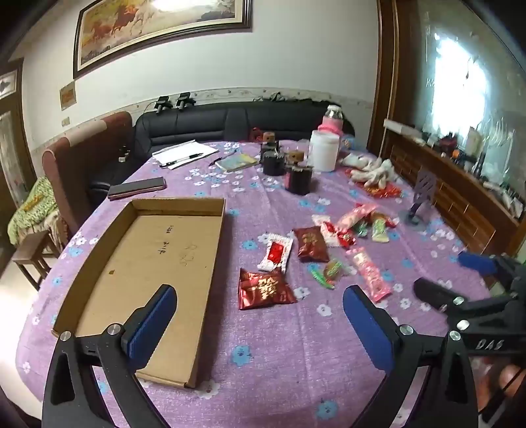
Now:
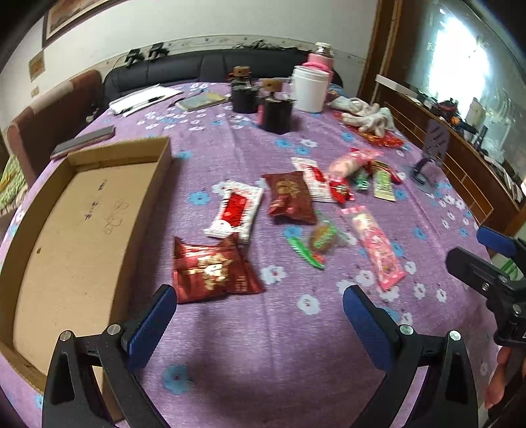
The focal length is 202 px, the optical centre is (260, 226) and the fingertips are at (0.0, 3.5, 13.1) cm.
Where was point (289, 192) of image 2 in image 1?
[310, 241]
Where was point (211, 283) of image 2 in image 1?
[266, 295]
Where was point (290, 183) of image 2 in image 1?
[311, 235]
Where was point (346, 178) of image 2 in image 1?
[350, 228]
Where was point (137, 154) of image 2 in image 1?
[199, 209]
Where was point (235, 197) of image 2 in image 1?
[275, 244]
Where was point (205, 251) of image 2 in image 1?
[261, 276]
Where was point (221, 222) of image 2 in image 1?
[268, 261]
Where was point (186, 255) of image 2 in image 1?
[250, 278]
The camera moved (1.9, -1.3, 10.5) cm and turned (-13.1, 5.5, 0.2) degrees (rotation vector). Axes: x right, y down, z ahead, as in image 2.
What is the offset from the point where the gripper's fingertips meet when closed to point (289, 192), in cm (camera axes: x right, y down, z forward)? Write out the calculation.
Match in image 1: (310, 241)
Lens distortion: small
Without the rotation = (310, 241) rotated by (13.1, -5.5, -0.2) degrees = (290, 195)
Disparity in y = 195 - 192 = 3 px, too small to triangulate
Depth ≈ 19.8 cm
Right of the camera = (x - centre x) * depth / focal length = (289 - 260) * 19.8 / 202 = 2.8 cm
Down from the camera = (y - centre y) * depth / focal length = (192 - 226) * 19.8 / 202 = -3.3 cm
From the fingertips = (right, down, depth) - fingertips = (2.8, -3.3, 19.8) - (0.0, 3.5, 13.1) = (2.8, -6.8, 6.7) cm
Would closing now pinch that exact spot? no
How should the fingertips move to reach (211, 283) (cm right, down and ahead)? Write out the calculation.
Match in image 1: (266, 295)
Lens distortion: small
Without the rotation = (266, 295) rotated by (13.1, -5.5, -0.2) degrees = (247, 246)
Disparity in y = 246 - 283 = -37 px
Pixels from centre = 246 - 226 = 20 px
Depth = (focal length * move down - pixels from centre * move ahead) / disparity = (202 * (-1.3) - 20 * 10.5) / (-37) = (-262.6 - 210) / (-37) = -472.6 / (-37) = 12.8 cm
Right of the camera ≈ -3.2 cm
Down from the camera ≈ 3.8 cm
From the fingertips = (right, down, depth) - fingertips = (-3.2, 3.8, 12.8) - (0.0, 3.5, 13.1) = (-3.2, 0.3, -0.3) cm
Would closing now pinch that exact spot? maybe
